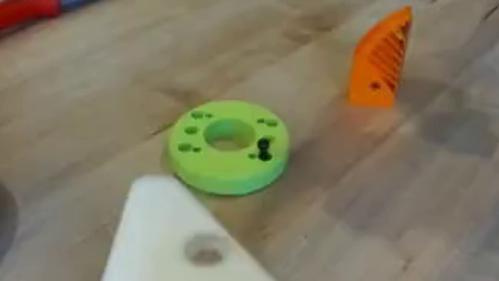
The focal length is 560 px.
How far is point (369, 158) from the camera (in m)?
0.428
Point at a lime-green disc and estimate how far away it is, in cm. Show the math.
Pixel: (229, 135)
Opposite edges: (168, 148), (287, 148)
Apparent size = 287 - 168 = 119 px
Actual size ~ 8.6 cm
Depth = focal length * actual size / apparent size = 560 * 8.6 / 119 = 40.5 cm
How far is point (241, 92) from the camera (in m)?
0.487
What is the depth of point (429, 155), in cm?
43.5
